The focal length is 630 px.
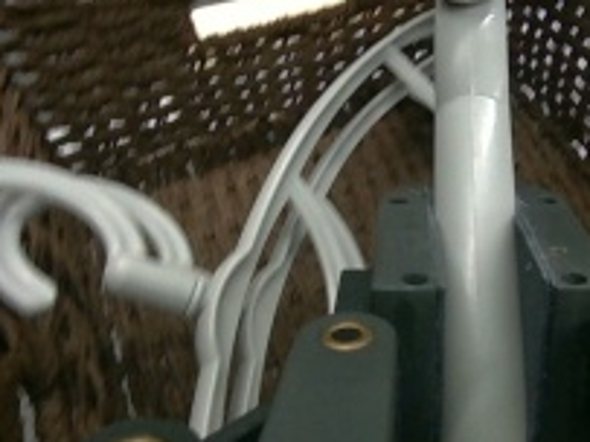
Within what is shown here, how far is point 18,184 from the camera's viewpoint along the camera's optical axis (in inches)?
8.05

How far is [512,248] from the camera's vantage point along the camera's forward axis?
0.093 meters

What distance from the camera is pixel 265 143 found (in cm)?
35.0

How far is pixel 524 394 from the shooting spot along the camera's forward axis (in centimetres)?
8.3

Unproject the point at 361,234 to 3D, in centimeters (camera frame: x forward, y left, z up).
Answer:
(30.6, -3.3, -0.6)

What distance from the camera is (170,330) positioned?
0.951ft

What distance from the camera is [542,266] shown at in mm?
78

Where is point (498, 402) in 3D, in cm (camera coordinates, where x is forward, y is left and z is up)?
(8.2, -2.7, -2.4)

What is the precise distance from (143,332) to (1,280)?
109mm

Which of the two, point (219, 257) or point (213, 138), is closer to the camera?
point (219, 257)

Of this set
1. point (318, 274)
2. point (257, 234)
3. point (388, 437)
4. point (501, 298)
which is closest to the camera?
point (388, 437)

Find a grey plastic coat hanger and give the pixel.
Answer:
(469, 135)

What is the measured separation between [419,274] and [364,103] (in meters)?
0.287

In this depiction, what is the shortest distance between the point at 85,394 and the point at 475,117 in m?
0.173

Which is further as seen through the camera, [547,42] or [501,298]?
[547,42]

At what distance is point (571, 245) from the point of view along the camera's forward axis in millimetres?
82

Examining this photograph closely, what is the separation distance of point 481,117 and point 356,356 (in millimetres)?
57

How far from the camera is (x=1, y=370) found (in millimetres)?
181
